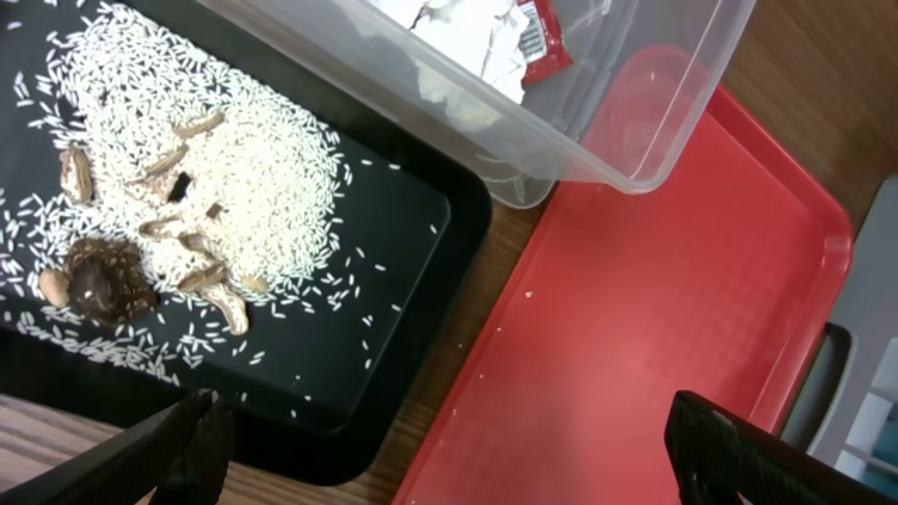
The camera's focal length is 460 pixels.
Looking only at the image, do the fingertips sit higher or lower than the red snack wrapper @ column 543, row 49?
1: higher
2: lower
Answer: 2: lower
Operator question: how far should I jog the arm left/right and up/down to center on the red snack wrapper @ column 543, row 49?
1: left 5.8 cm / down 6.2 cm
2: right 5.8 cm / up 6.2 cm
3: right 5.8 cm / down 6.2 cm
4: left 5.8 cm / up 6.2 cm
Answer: 2: right 5.8 cm / up 6.2 cm
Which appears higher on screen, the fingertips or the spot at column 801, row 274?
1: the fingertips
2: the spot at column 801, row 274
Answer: 2: the spot at column 801, row 274
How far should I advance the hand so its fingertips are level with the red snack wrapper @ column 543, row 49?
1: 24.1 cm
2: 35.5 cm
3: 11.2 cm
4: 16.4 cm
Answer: 1: 24.1 cm
